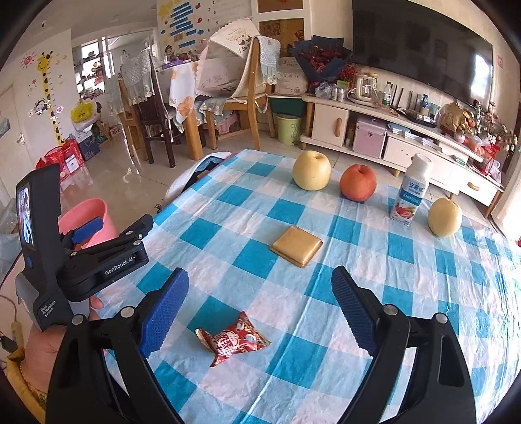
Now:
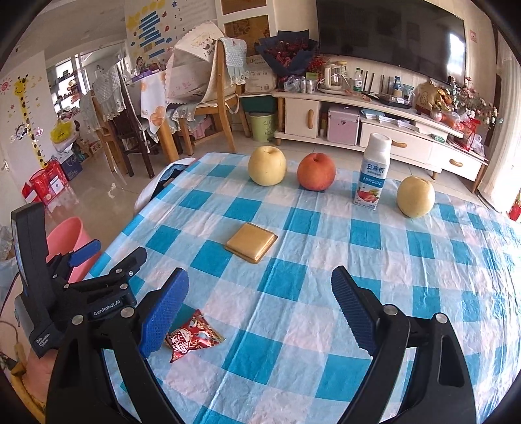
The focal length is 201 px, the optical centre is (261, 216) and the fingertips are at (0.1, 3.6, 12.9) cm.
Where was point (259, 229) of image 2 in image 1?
[306, 233]
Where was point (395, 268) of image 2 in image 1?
[424, 282]
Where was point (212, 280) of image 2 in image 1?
[257, 282]
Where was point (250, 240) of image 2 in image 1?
[297, 243]
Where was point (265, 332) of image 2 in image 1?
[311, 337]
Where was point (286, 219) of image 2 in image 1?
[330, 226]
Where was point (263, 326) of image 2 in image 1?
[310, 331]
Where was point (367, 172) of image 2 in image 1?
[408, 189]
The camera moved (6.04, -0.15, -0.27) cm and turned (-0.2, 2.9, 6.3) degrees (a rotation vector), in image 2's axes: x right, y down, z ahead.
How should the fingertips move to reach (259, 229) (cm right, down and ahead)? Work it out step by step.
In image 1: (306, 233)
Lens distortion: small
With the camera's turn undone = (306, 233) rotated by (0.2, -2.9, -6.3) degrees = (297, 228)
Disparity in x = 297 − 259 = 38 px
Pixels from centre = 297 − 261 = 36 px
Depth = (focal length × move right − pixels from centre × move ahead) / disparity = (201 × 6.04 − 36 × (-0.27)) / 38 = (1214.04 − (-9.72)) / 38 = 1223.76 / 38 = 32.2 cm
Right of the camera = (x − centre x) × depth / focal length = (259 − 261) × 32.2 / 201 = -0.3 cm
Down from the camera = (y − centre y) × depth / focal length = (229 − 216) × 32.2 / 201 = 2.1 cm
From the fingertips = (right, down, depth) − fingertips = (-0.3, 2.1, 32.2) − (0.1, 3.6, 12.9) = (-0.4, -1.5, 19.3) cm
Between the fingers? no
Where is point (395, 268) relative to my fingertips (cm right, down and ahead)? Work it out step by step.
In image 1: (424, 282)
Lens distortion: too large to triangulate
Estimated depth ≈ 24.5 cm
Right of the camera ≈ 19.9 cm
Down from the camera ≈ 7.8 cm
From the fingertips = (right, down, depth) − fingertips = (19.9, 7.8, 24.5) − (0.1, 3.6, 12.9) = (19.8, 4.2, 11.6) cm
Between the fingers? no
